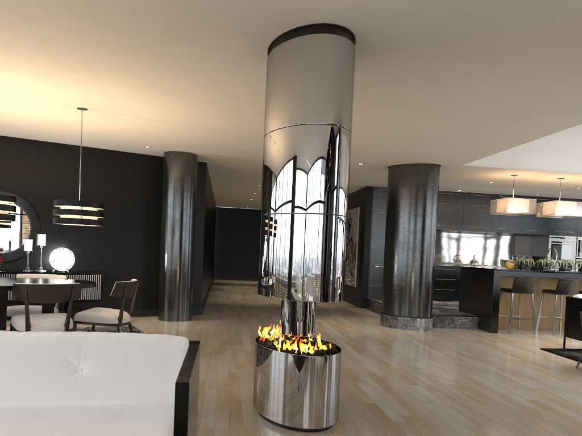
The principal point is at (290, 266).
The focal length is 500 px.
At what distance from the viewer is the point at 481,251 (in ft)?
40.3

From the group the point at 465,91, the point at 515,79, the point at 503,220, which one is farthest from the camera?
the point at 503,220

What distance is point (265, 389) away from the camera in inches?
141

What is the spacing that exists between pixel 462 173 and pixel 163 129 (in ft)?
17.4

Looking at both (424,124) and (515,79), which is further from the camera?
(424,124)

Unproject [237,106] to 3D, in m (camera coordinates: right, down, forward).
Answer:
(-0.56, -1.70, 5.33)

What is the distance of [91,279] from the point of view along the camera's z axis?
24.6 ft

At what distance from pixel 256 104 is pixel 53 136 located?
3.73 m

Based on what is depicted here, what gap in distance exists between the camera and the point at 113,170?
8161 millimetres

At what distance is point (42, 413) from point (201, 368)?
297 centimetres

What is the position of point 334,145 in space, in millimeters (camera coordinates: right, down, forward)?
(290, -803, 3344)

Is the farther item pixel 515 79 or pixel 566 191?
pixel 566 191

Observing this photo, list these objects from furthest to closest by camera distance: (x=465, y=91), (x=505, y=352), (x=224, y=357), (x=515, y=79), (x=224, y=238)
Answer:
(x=224, y=238)
(x=505, y=352)
(x=224, y=357)
(x=465, y=91)
(x=515, y=79)

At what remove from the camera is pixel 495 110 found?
507cm

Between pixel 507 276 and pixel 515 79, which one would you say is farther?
pixel 507 276

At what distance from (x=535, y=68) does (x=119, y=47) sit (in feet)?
10.6

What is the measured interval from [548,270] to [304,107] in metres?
7.05

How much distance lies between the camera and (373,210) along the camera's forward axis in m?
11.2

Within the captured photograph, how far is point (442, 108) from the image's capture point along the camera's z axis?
509 cm

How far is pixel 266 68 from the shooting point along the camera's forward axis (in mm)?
3797

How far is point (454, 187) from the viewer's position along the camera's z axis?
426 inches

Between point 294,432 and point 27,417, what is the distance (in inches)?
71.3

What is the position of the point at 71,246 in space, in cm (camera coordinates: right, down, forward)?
(-346, -31, 790)
